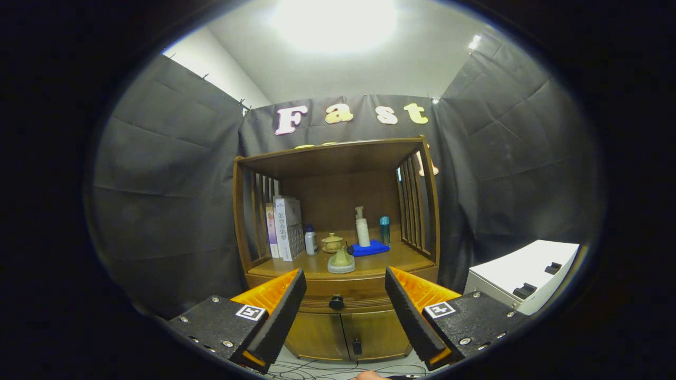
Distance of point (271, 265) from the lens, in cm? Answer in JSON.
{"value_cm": 47.8}

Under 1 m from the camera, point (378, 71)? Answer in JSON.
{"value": false}

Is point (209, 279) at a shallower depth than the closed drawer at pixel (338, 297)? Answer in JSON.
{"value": false}

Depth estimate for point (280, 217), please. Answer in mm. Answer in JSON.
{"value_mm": 538}

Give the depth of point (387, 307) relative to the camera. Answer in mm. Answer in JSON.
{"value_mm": 342}

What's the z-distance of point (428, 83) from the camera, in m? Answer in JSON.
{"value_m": 1.692}

